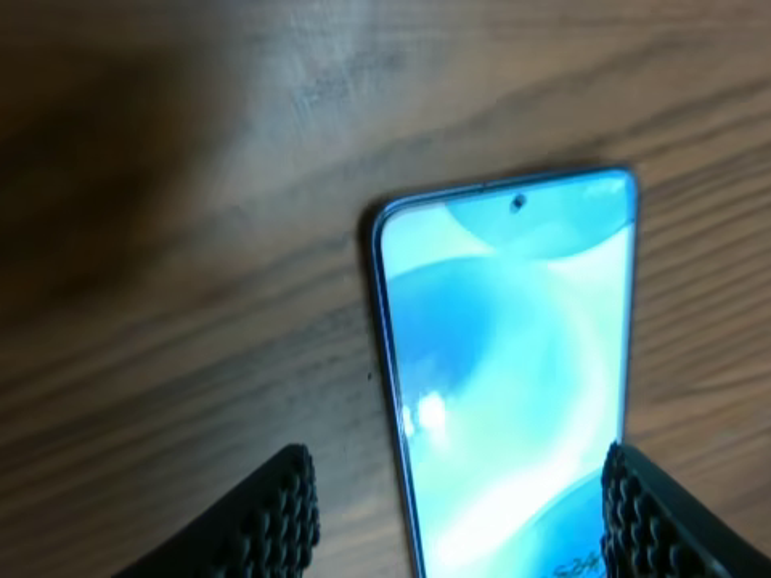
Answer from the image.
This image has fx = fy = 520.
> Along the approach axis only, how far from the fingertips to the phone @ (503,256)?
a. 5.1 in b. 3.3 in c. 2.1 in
c. 2.1 in
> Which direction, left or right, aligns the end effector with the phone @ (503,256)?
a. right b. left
a. right
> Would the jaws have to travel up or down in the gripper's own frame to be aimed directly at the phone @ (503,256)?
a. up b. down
a. up
